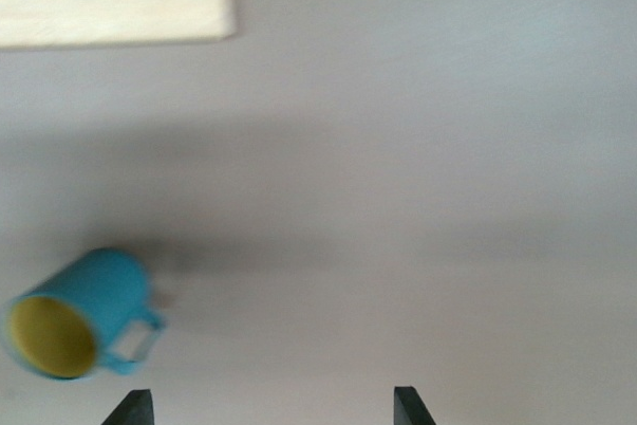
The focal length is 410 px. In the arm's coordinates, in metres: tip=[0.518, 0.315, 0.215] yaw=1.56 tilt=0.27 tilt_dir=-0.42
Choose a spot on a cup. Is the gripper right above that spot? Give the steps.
Cup: at (77, 329)
Going straight down, the gripper lands at: (312, 228)
Offset right in the image ≈ -0.184 m
Offset up in the image ≈ -0.064 m
Image right, in the arm's axes = (cos(yaw), sin(yaw)) = (cos(1.56), sin(1.56)) = (0.011, 1.000)
Image up, in the arm's axes = (-sin(yaw), cos(yaw)) = (-1.000, 0.011)
Move = offset right × image right + offset up × image up = -0.184 × (0.011, 1.000) + (-0.064) × (-1.000, 0.011) = (0.062, -0.185) m
New position = tip + move = (0.518, 0.315) + (0.062, -0.185) = (0.580, 0.130) m
Distance to move = √(0.062² + (-0.185)²) = 0.195 m
Lined up (within 0.02 m)? 0.195 ≥ 0.02, so no
